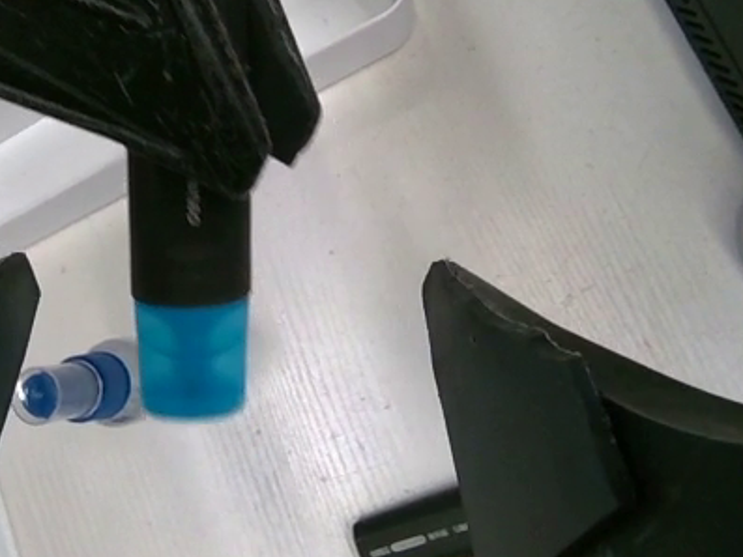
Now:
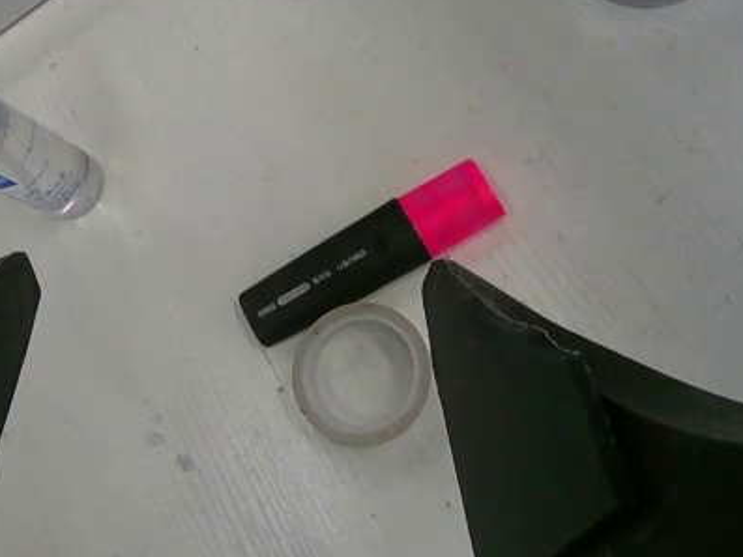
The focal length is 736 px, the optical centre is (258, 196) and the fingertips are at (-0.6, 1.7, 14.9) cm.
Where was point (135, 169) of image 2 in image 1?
[258, 367]
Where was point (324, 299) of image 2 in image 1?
out of view
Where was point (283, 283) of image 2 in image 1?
[399, 531]
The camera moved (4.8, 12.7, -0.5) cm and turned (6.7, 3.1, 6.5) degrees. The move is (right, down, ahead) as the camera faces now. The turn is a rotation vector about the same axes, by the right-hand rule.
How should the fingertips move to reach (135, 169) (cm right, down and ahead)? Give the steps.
Match in image 1: (258, 367)
Lens distortion: small
With the camera's turn undone = (258, 367) rotated by (-6.7, -3.1, -6.5) degrees = (243, 462)
Disparity in y = 462 - 169 = 293 px
Pixels from centre = 462 - 196 = 266 px
Depth = (focal length · move down - pixels from centre · move ahead) / disparity = (736 · 12.7 - 266 · (-0.5)) / 293 = (9347.2 - (-133)) / 293 = 9480.2 / 293 = 32.4 cm
Right of the camera = (x - centre x) · depth / focal length = (135 - 258) · 32.4 / 736 = -5.4 cm
Down from the camera = (y - centre y) · depth / focal length = (169 - 196) · 32.4 / 736 = -1.2 cm
From the fingertips = (right, down, depth) - fingertips = (-5.4, -1.2, 32.4) - (-0.6, 1.7, 14.9) = (-4.8, -2.9, 17.5) cm
Between the fingers? no
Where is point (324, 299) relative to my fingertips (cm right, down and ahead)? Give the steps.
Match in image 1: out of view, so can't triangulate
Depth by eye ≈ 27.7 cm
Right of the camera = (x - centre x) · depth / focal length = (324 - 258) · 27.7 / 736 = 2.5 cm
Down from the camera = (y - centre y) · depth / focal length = (299 - 196) · 27.7 / 736 = 3.9 cm
From the fingertips = (right, down, depth) - fingertips = (2.5, 3.9, 27.7) - (-0.6, 1.7, 14.9) = (3.1, 2.2, 12.8) cm
Between the fingers? no
